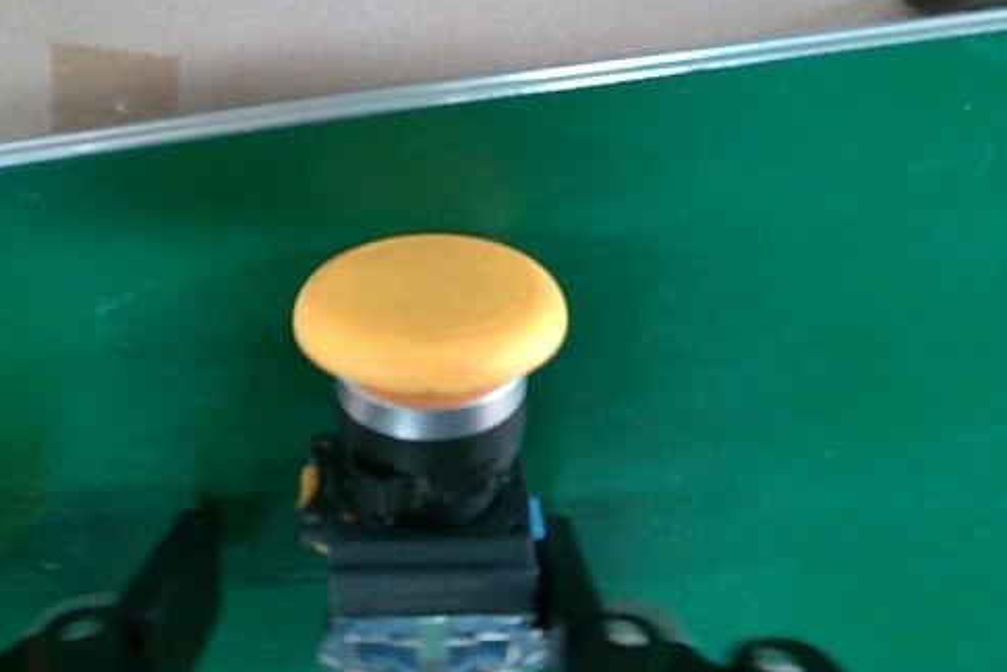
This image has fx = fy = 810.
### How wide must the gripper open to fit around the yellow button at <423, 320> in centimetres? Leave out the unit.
3.9

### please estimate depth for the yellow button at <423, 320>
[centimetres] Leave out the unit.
11.2

